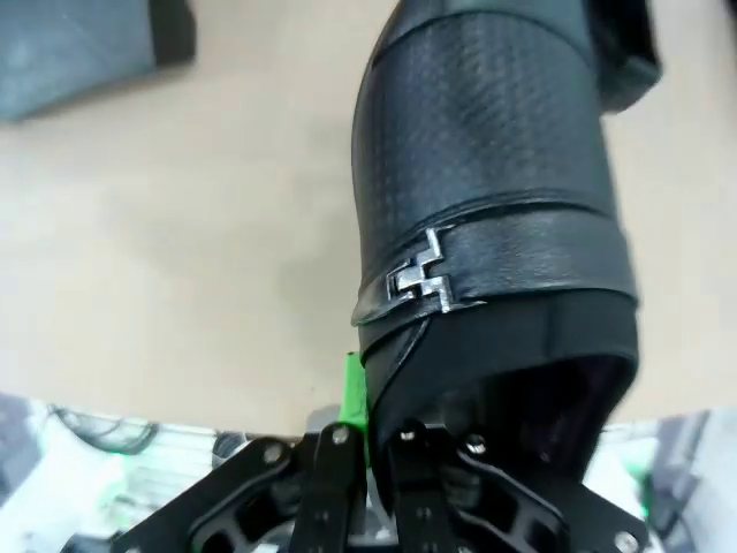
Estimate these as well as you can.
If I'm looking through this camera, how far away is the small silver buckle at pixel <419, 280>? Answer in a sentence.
The estimated depth of the small silver buckle at pixel <419, 280> from the camera is 10.0 cm.

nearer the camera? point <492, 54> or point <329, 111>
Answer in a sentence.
In the depth comparison of point <492, 54> and point <329, 111>, the closer one is point <492, 54>.

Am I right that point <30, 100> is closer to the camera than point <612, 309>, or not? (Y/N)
N.

